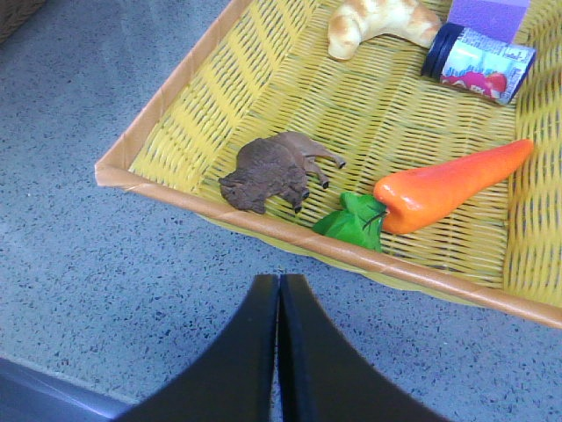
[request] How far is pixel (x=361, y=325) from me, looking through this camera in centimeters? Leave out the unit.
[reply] 27.7
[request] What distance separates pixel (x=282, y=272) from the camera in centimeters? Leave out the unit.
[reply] 29.8
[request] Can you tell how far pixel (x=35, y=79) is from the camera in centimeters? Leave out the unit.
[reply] 40.2
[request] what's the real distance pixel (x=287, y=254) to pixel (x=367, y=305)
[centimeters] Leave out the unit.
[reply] 6.4
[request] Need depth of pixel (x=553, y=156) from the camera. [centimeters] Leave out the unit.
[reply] 30.9
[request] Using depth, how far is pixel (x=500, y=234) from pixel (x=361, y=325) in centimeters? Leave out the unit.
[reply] 11.9
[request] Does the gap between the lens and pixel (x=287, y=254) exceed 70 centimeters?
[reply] No.
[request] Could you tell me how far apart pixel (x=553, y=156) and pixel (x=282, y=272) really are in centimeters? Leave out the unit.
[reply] 20.9
